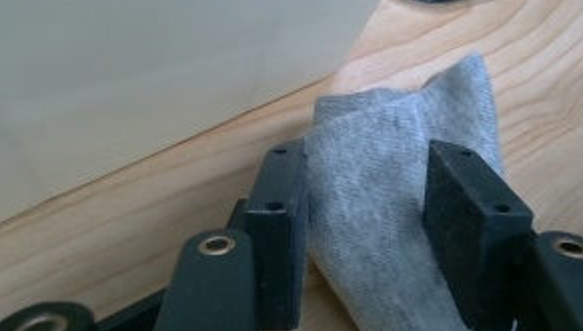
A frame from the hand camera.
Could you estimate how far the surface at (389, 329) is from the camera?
0.148 meters.
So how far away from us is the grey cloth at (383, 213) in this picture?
0.149 meters.
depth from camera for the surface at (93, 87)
0.126 meters.
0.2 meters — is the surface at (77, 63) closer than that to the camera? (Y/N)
Y.
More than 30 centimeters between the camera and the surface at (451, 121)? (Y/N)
N.
